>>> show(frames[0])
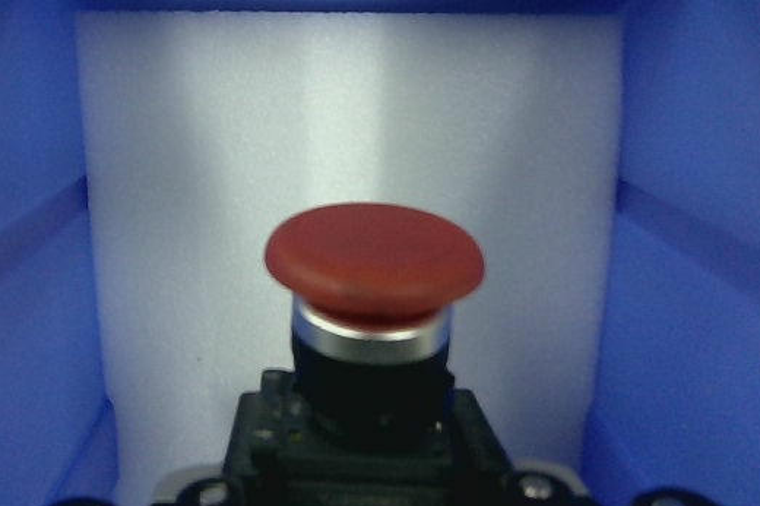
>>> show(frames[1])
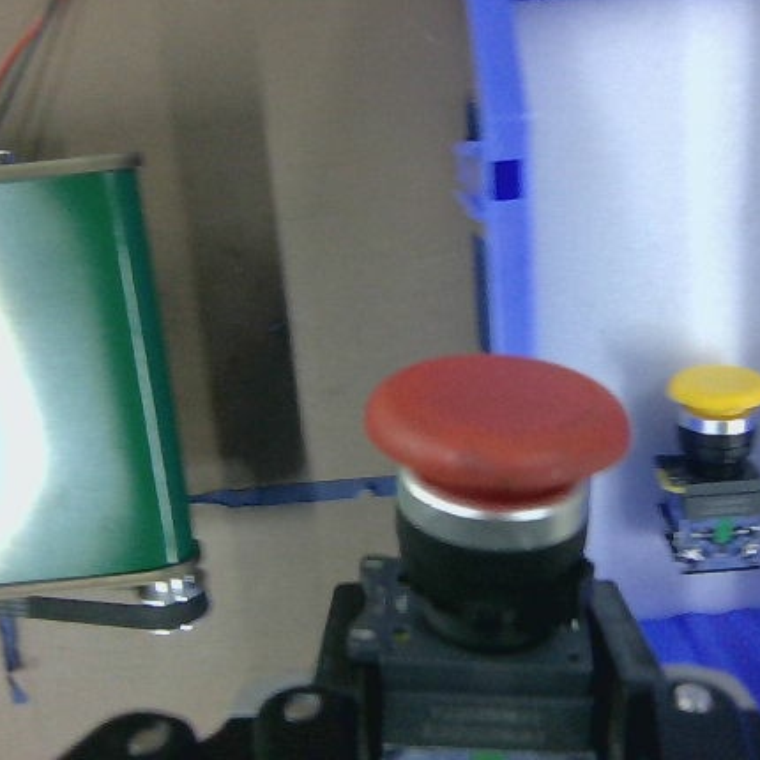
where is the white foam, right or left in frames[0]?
left

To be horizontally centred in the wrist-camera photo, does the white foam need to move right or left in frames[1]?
left

